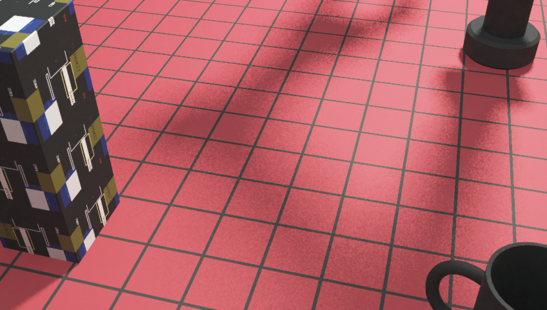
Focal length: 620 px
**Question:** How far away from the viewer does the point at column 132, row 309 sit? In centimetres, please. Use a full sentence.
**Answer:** From the look of it, the point at column 132, row 309 is 49.7 centimetres from the camera.

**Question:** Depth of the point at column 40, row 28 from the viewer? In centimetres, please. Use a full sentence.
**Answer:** Looking through the camera, the point at column 40, row 28 is about 42.8 centimetres away.

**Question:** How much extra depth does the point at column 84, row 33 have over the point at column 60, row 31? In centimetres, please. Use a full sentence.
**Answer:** With the point at column 60, row 31 set to zero depth, the point at column 84, row 33 sits at 40.5 centimetres.

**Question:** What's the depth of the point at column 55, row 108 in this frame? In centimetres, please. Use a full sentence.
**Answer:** Relative to the camera, the point at column 55, row 108 sits at a depth of 46.1 centimetres.

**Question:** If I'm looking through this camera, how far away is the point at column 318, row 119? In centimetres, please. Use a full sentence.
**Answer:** In this image, the depth of the point at column 318, row 119 is roughly 69.2 centimetres.

